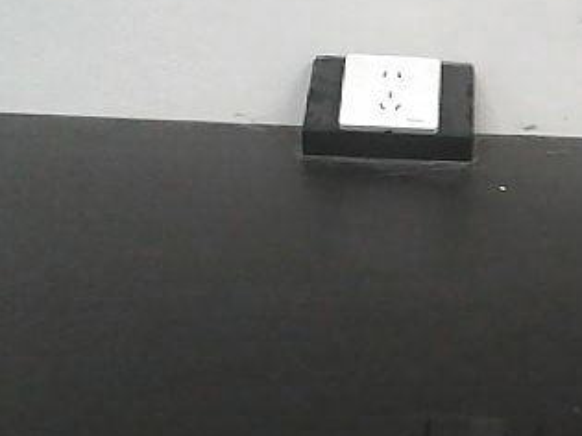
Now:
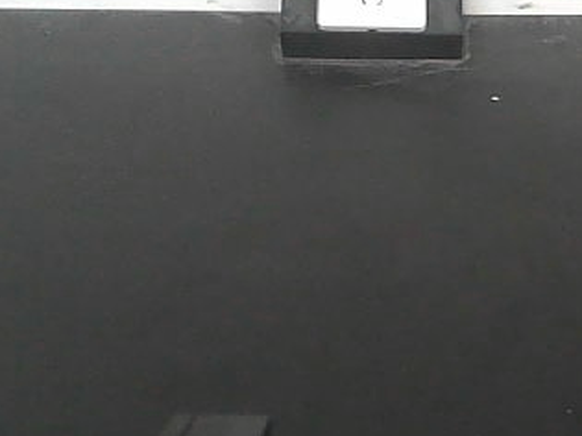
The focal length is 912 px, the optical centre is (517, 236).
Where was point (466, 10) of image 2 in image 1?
[476, 123]
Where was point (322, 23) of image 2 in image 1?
[343, 122]
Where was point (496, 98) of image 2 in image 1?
[503, 188]
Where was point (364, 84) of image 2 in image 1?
[379, 175]
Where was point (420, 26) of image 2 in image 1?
[433, 128]
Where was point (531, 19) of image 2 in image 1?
[535, 138]
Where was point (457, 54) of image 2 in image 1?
[466, 156]
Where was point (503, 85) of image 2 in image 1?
[510, 180]
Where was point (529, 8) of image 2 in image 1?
[533, 129]
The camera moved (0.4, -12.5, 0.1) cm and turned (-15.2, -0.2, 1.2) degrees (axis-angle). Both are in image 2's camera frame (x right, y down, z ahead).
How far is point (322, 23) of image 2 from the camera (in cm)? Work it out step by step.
Same point in image 1: (343, 122)
Lens distortion: small
Corrected for the turn = (343, 122) rotated by (15.2, 0.2, -1.2) degrees = (329, -134)
Disparity in y = -134 - 23 = -157 px
Pixels from centre = -134 - 236 = -370 px
Depth = (focal length * move down - pixels from centre * move ahead) / disparity = (912 * (-12.5) - (-370) * 0.1) / (-157) = (-11400 - (-37)) / (-157) = -11363 / (-157) = 72.4 cm
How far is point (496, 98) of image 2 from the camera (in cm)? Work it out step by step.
Same point in image 1: (503, 188)
Lens distortion: small
Corrected for the turn = (503, 188) rotated by (15.2, 0.2, -1.2) degrees = (502, -64)
Disparity in y = -64 - 98 = -162 px
Pixels from centre = -64 - 236 = -300 px
Depth = (focal length * move down - pixels from centre * move ahead) / disparity = (912 * (-12.5) - (-300) * 0.1) / (-162) = (-11400 - (-30)) / (-162) = -11370 / (-162) = 70.2 cm
